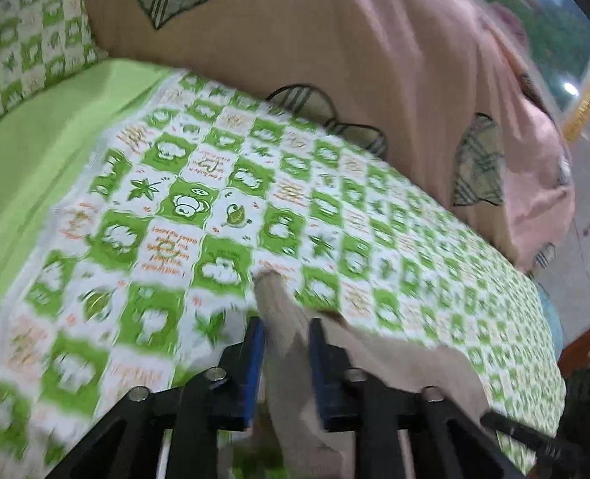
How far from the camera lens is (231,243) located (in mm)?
199

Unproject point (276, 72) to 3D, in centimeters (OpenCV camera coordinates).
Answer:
(-2.3, -23.4, 30.8)

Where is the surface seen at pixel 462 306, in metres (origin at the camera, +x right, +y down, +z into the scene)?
(0.259, 0.097, 0.329)

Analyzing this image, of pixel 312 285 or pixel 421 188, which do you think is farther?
pixel 421 188

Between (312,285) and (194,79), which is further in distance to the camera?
(194,79)

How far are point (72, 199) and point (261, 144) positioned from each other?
0.210 metres

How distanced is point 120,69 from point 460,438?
18.76 inches

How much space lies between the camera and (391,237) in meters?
0.312

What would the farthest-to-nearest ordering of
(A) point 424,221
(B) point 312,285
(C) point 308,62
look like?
1. (A) point 424,221
2. (C) point 308,62
3. (B) point 312,285

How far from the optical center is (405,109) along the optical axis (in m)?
0.339

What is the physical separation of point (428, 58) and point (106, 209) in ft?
1.430

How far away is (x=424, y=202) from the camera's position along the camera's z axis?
0.411 meters

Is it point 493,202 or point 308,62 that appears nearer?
point 308,62

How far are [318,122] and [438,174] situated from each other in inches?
9.49

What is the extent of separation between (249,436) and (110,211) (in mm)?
186

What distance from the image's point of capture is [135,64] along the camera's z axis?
266 mm

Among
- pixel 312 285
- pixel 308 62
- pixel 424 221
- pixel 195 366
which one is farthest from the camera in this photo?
pixel 424 221

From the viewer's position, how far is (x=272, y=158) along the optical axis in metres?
0.279

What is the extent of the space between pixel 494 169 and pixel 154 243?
569 millimetres

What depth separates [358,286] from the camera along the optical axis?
242 mm

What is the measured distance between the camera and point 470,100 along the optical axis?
1.010 ft

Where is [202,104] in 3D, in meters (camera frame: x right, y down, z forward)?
(-0.114, -0.172, 0.279)

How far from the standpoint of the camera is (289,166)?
285 mm
